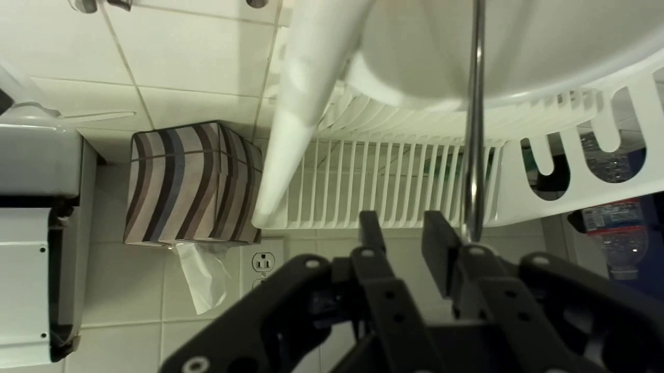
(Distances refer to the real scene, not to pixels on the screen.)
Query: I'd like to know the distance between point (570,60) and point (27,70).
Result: 38.9 cm
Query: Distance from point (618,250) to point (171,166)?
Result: 56.2 cm
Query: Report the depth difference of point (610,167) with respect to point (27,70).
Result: 16.9 cm
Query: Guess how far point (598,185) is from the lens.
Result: 37.8 cm
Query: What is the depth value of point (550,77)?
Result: 15.1 cm
